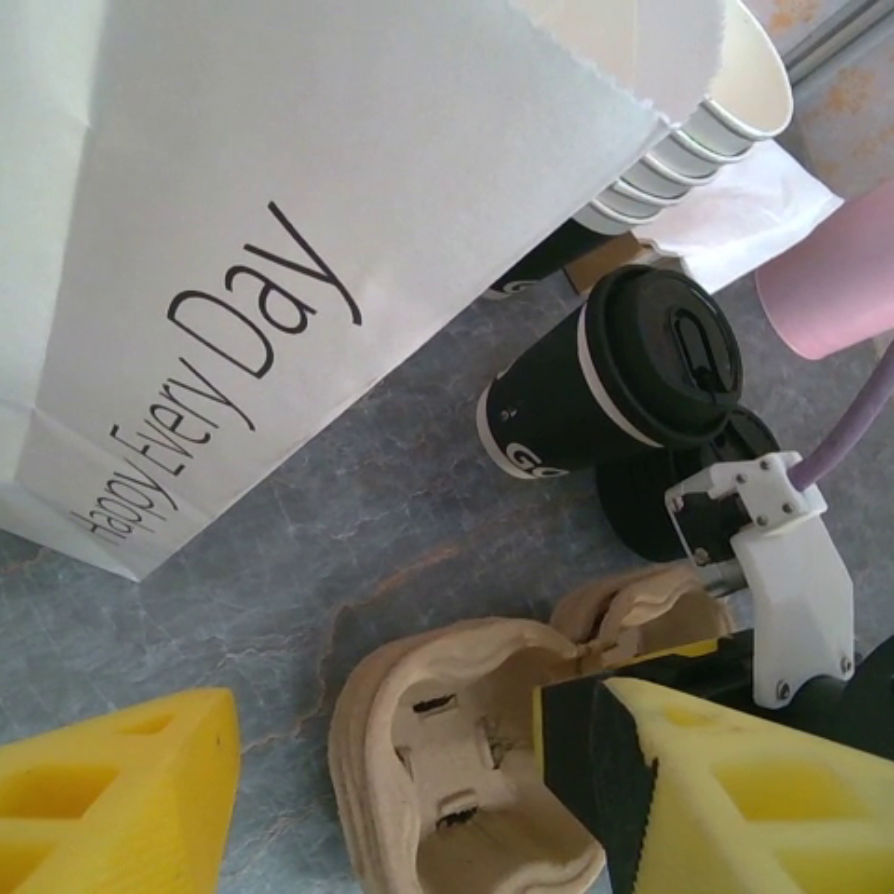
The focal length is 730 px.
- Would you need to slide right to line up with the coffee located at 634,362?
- Yes
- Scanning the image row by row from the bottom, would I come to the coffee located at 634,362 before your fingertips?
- No
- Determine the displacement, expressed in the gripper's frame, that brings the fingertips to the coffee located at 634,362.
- Right by 9.3 cm, down by 2.9 cm, forward by 22.5 cm
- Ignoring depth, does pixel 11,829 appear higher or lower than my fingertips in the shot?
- Lower
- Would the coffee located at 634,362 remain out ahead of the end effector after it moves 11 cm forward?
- Yes
